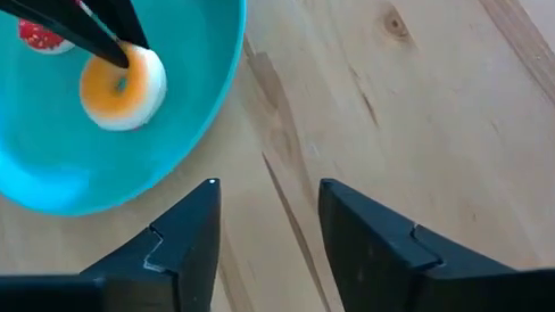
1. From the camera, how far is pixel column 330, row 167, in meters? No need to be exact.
0.18 meters
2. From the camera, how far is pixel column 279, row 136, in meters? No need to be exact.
0.19 meters
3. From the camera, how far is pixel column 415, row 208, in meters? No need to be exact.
0.17 meters
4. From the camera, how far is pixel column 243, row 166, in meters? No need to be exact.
0.19 meters
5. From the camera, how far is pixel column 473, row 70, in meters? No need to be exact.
0.17 meters
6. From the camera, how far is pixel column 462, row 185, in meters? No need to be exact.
0.17 meters
